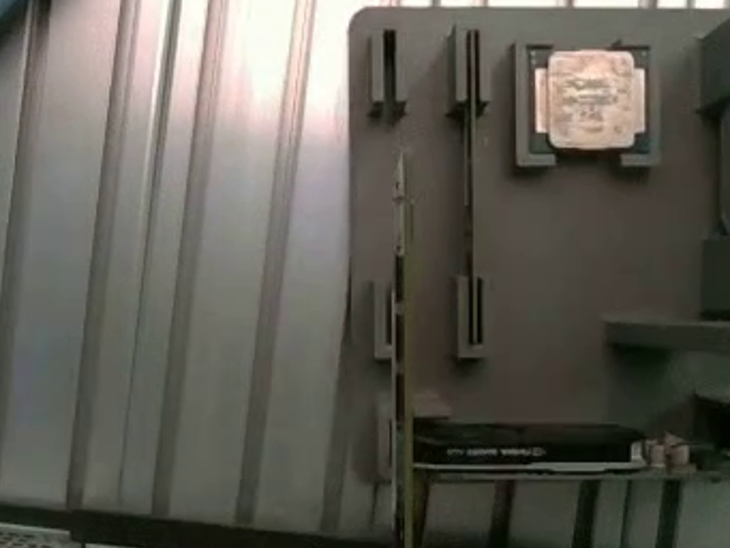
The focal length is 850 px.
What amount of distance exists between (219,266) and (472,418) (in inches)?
5.29

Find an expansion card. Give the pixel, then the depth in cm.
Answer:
(591, 448), 31.2 cm

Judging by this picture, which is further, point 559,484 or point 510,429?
point 559,484

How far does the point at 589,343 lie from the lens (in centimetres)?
38.5

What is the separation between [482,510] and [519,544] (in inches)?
0.93

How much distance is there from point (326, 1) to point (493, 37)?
0.257 ft

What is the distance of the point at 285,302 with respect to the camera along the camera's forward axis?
388 millimetres

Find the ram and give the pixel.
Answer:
(405, 388)

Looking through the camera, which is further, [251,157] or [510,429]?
[251,157]

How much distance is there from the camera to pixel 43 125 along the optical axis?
38.8cm

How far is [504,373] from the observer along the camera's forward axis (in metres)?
0.381

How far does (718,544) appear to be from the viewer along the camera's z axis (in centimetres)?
39.2

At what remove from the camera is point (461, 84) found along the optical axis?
36.8 centimetres

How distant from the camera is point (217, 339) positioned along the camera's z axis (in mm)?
386

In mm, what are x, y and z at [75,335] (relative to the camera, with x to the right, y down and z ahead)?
(-132, 28, 384)

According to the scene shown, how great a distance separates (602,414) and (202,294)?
0.191 metres

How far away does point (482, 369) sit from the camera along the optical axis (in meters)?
0.381

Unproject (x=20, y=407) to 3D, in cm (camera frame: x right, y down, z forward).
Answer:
(-15.8, 6.2, 38.1)
